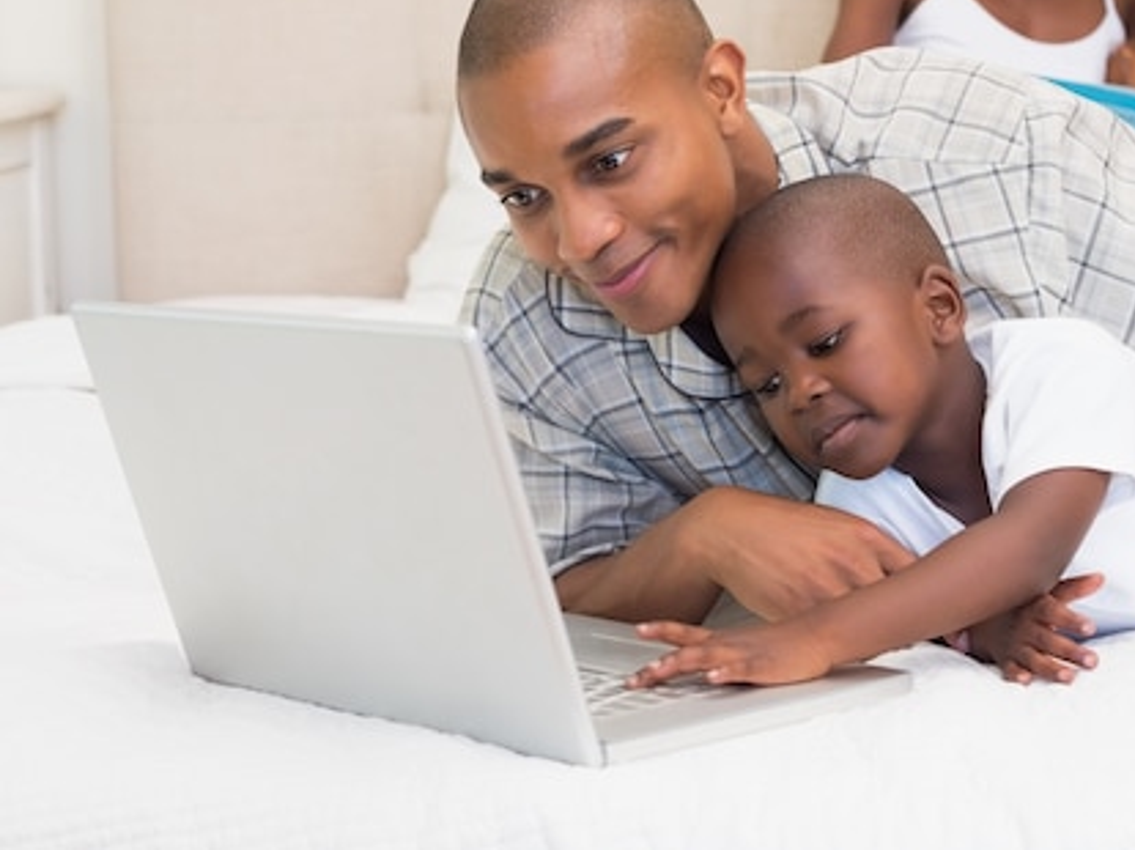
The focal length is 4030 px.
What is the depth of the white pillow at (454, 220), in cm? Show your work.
Edges: (462, 127), (406, 303)
Actual size ≈ 15.7 cm
Size in pixels = √((462 − 406)² + (303 − 127)²) = 185 px
Depth = focal length × actual size ÷ size in pixels = 4030 × 15.7 ÷ 185 = 342.0 cm
